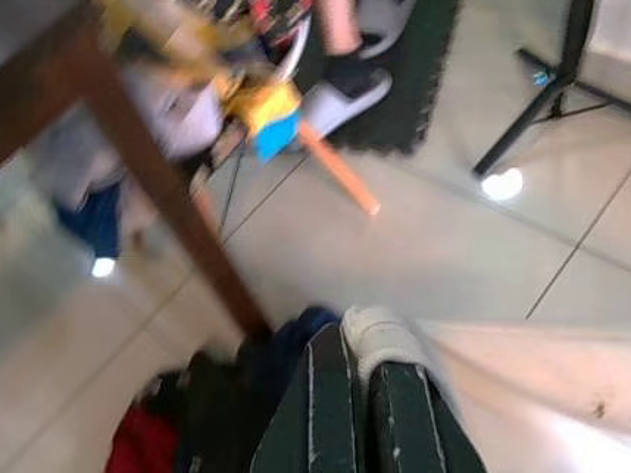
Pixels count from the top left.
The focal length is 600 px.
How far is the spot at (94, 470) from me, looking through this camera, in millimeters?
910
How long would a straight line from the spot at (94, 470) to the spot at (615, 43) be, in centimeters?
120.2
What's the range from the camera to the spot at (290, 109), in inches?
31.9
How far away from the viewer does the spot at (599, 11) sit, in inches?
44.5
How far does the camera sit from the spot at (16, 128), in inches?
18.1
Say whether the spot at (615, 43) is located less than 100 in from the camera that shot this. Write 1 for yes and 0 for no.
1
